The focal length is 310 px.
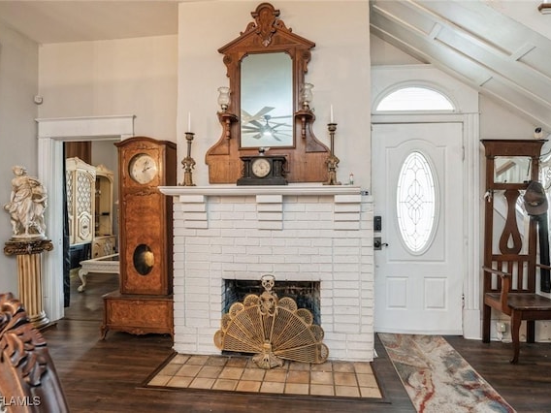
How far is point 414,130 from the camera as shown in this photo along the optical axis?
311 centimetres

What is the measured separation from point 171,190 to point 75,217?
412 centimetres

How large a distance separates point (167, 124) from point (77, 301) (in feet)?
9.63

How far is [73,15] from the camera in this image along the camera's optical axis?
3032 mm

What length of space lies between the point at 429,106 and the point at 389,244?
149 cm

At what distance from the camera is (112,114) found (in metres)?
3.47

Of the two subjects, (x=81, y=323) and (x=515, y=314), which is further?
(x=81, y=323)

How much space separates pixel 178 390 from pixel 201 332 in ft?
1.89

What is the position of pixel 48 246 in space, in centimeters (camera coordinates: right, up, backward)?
(-247, -44, -340)

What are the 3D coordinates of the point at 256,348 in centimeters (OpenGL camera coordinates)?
(-15, -117, -253)

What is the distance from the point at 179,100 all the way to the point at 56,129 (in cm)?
175

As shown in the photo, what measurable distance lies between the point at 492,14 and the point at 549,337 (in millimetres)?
2940

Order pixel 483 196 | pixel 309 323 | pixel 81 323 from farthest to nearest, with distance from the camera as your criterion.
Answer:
pixel 81 323
pixel 483 196
pixel 309 323

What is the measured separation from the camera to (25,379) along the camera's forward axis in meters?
0.61

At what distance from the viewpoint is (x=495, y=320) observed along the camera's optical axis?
2.95 meters

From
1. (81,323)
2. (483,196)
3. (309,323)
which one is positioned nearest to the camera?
(309,323)

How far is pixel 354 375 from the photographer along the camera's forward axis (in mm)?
2327

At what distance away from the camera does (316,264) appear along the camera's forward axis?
2616 mm

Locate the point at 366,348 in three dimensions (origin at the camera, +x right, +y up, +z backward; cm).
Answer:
(76, -119, -254)

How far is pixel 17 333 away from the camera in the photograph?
0.65 meters

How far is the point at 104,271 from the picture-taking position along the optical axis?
469cm
